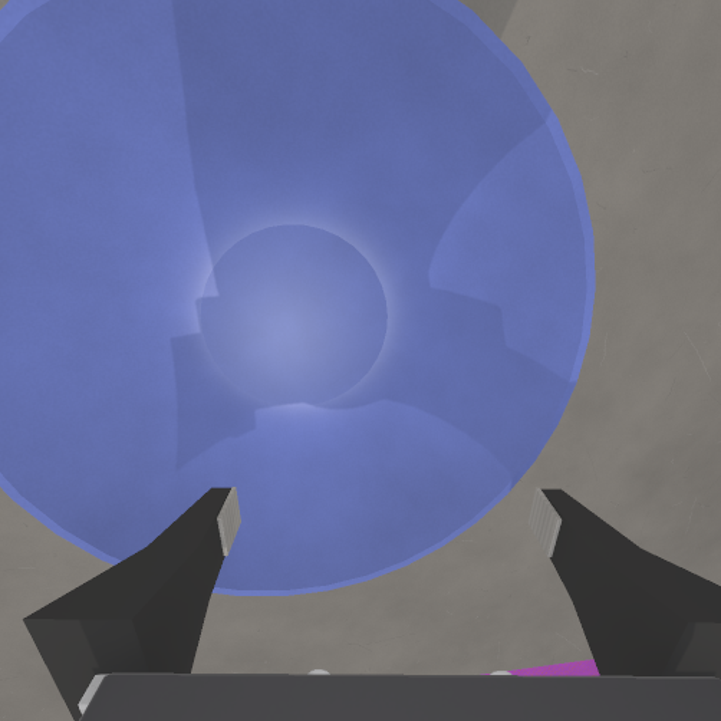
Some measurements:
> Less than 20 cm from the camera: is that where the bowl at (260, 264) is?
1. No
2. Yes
2.
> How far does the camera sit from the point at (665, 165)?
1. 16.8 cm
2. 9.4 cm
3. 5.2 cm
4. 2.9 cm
1.
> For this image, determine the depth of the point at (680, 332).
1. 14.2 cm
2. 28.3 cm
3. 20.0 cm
3.
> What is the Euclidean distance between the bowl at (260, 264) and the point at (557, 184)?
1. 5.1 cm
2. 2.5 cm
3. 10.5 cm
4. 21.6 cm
3.
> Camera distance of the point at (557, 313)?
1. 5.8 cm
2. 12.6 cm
2.
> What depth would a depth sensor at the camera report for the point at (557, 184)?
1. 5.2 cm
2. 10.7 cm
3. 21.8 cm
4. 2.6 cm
2.
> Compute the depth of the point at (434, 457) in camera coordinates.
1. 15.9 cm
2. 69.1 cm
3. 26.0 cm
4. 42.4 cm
1.
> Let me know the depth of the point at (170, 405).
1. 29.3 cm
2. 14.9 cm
2.
